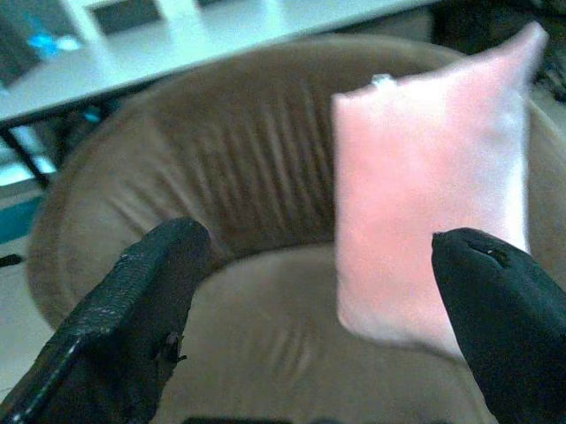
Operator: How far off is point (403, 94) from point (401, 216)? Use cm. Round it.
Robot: 16 cm
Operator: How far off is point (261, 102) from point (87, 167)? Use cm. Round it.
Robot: 32 cm
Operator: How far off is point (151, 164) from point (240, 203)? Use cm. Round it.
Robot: 17 cm
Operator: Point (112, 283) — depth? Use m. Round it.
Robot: 0.07 m
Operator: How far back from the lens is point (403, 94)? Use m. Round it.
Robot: 0.48 m
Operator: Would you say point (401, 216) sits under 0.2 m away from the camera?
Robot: no
